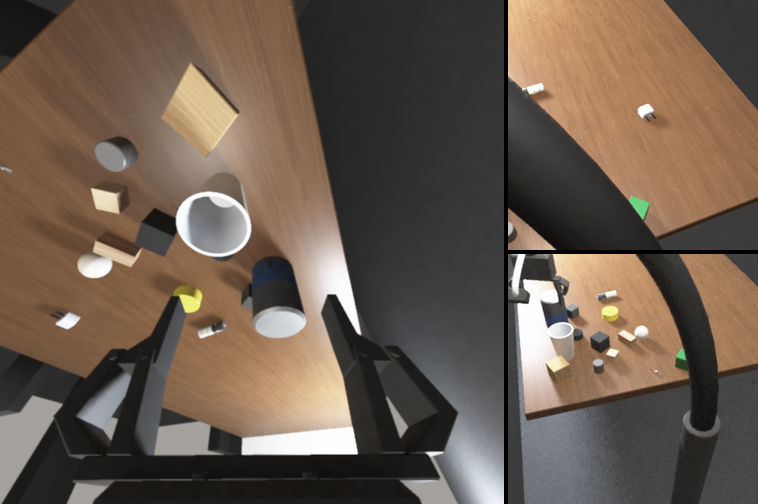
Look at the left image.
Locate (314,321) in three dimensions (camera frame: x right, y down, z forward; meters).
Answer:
(0.147, 0.162, 0.454)

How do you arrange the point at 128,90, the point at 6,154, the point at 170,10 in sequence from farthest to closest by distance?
the point at 6,154 → the point at 128,90 → the point at 170,10

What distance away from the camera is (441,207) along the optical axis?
0.340m

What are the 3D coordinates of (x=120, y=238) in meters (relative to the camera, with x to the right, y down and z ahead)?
(-0.206, -0.021, 0.302)

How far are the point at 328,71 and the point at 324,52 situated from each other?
4.6cm

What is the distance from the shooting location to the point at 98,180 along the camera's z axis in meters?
0.248

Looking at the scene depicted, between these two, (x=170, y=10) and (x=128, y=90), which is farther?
(x=128, y=90)

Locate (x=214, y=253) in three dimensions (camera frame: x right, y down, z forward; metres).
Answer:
(-0.040, 0.001, 0.204)

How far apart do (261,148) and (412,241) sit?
18.09 inches

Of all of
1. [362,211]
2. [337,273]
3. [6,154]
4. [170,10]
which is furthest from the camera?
[362,211]

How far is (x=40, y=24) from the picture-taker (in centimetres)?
36.2

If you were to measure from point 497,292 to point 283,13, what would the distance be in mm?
456

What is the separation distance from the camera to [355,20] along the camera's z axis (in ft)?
1.260

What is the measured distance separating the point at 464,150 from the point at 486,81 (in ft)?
0.255

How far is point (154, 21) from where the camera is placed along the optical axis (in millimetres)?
165

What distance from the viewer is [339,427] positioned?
116.7 cm

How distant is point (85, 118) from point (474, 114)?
45.5cm

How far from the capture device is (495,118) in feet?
0.709

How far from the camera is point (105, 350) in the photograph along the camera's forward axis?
53.4 centimetres

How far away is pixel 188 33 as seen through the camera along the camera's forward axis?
17.0 centimetres

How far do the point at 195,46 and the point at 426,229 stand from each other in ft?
1.622

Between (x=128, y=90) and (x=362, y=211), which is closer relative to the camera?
(x=128, y=90)

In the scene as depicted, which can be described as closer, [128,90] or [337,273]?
[128,90]
